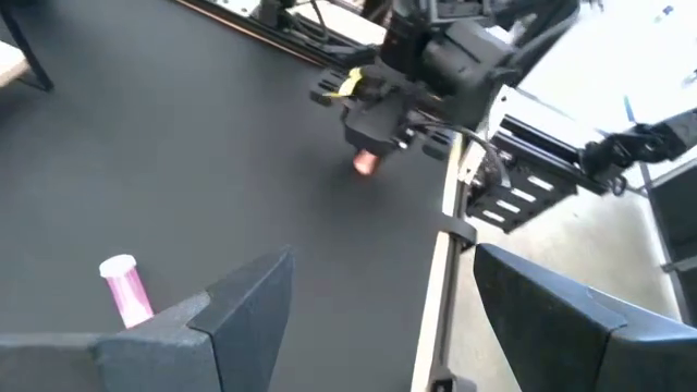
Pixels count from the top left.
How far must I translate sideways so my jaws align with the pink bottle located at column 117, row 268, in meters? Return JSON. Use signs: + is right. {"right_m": -0.219}
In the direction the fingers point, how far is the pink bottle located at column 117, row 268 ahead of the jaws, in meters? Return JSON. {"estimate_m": 0.174}
